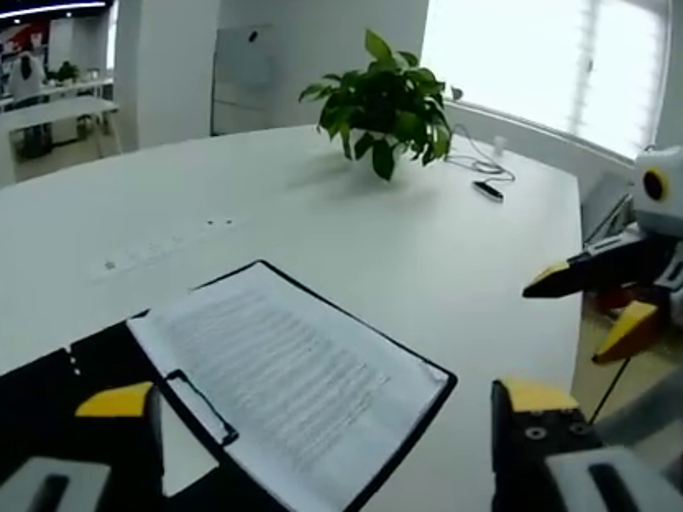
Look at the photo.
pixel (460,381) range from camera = 0.355 m.
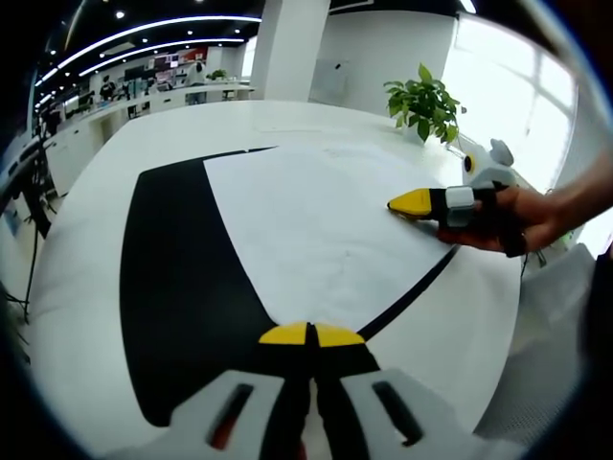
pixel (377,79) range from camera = 2.126 m.
